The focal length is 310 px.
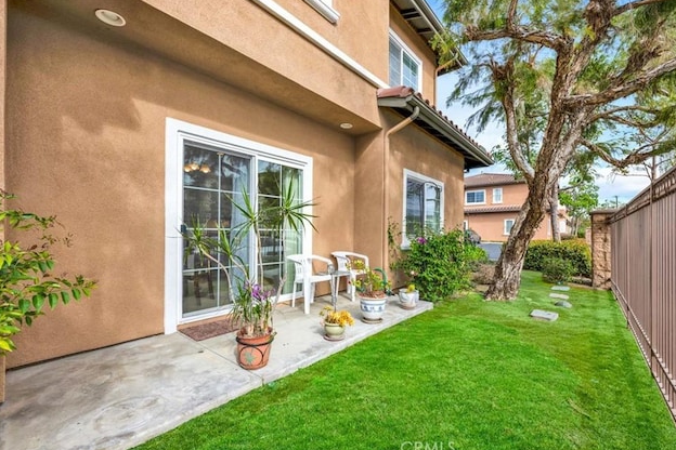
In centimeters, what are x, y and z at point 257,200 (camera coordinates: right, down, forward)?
(-134, -41, 518)

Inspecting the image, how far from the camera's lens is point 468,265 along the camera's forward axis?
790 cm

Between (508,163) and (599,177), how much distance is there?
3.90 meters

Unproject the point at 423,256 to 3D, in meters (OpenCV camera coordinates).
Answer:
(1.76, 0.66, 6.47)

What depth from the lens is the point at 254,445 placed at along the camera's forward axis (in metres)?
2.27

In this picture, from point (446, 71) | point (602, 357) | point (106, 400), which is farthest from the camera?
point (446, 71)

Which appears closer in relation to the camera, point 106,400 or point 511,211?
point 106,400

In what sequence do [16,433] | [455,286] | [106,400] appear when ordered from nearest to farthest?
[16,433] < [106,400] < [455,286]

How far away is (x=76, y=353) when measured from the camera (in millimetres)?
3444

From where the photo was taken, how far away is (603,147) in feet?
38.4

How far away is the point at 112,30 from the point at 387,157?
485 cm

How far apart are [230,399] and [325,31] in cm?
547

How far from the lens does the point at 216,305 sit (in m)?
4.72

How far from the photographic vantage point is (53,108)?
3.32 meters

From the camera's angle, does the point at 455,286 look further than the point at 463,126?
No

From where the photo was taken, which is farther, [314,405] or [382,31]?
[382,31]

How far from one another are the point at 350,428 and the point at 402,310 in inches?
136

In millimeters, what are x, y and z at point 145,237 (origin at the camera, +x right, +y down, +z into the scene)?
(-2430, 156, 3949)

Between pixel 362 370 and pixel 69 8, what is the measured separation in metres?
4.87

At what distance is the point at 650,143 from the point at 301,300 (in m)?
10.4

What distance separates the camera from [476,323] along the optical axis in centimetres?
523

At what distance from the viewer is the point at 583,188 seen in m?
18.9

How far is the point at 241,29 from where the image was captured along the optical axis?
3.94m
